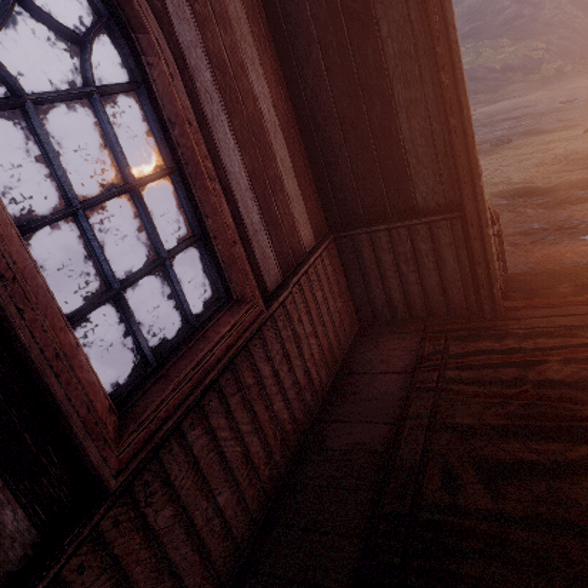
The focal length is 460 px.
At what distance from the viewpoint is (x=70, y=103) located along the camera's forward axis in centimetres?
2815

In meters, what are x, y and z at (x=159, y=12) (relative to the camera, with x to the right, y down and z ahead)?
(-0.63, -1.32, 2.08)

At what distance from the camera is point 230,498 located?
7.03ft

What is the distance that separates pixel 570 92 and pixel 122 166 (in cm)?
2115

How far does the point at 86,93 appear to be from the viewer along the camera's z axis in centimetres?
169

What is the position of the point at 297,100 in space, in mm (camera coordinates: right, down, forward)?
(26, -1382, 3204)

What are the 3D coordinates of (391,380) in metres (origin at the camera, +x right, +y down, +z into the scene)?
(0.65, 0.57, 3.06)

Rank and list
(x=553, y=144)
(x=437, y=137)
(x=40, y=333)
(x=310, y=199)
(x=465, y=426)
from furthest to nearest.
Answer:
1. (x=553, y=144)
2. (x=310, y=199)
3. (x=437, y=137)
4. (x=465, y=426)
5. (x=40, y=333)

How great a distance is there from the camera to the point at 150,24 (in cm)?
190

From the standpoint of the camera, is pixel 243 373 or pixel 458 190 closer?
pixel 243 373

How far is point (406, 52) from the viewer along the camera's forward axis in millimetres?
2806

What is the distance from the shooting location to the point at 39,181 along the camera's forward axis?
83.3 feet

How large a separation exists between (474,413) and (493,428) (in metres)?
0.15

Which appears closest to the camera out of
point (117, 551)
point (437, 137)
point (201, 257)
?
point (117, 551)

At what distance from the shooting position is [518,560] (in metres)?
1.77

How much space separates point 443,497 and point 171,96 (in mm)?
2181

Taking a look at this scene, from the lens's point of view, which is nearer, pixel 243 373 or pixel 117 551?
pixel 117 551

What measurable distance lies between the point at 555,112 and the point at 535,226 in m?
10.6

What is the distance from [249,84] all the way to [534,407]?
2448 millimetres

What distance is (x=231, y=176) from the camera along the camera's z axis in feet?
8.13

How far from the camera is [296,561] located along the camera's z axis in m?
2.09

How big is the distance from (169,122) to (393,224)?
1863 mm
